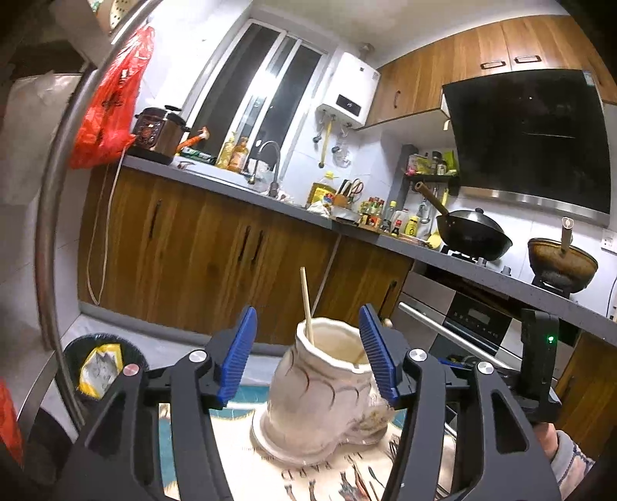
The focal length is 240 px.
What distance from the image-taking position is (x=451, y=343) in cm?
51.9

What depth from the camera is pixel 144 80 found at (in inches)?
28.59

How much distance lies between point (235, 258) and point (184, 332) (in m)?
0.449

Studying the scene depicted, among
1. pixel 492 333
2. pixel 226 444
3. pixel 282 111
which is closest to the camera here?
pixel 226 444

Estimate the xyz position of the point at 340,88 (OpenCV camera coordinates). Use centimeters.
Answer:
(23.9, -113.9, 135.0)

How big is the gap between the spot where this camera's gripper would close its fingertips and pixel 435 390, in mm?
83

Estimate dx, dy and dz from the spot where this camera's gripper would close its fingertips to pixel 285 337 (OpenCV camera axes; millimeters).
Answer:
(-107, 407, 1066)

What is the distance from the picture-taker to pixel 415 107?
1.065 m

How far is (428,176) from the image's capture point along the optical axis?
124.6 cm

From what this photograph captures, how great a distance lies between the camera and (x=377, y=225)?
1398 mm

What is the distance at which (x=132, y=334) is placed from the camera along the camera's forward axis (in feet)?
2.828

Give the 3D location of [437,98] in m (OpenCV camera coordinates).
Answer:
(0.698, -0.822, 0.922)

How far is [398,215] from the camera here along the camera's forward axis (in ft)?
4.676

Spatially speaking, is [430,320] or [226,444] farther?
[430,320]

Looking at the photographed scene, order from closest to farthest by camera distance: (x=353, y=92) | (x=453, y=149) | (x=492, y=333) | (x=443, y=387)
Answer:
1. (x=443, y=387)
2. (x=492, y=333)
3. (x=453, y=149)
4. (x=353, y=92)

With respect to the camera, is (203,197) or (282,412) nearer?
(282,412)

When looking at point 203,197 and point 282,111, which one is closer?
point 203,197

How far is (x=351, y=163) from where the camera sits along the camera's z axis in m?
1.675

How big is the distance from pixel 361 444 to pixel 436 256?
1.802 feet

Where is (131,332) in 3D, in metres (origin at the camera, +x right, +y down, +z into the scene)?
(-0.836, 0.381, 0.866)

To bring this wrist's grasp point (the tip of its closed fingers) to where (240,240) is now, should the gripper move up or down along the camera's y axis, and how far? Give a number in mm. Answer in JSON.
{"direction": "up", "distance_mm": 90}

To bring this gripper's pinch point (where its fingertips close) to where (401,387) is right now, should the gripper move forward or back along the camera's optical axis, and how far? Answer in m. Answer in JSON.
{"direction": "back", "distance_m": 0.061}

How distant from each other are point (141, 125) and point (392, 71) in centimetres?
167.0

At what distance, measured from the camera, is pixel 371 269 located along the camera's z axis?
2.940 feet

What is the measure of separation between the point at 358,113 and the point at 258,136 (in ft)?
2.409

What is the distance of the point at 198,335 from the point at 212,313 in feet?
0.486

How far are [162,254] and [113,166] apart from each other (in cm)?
44.1
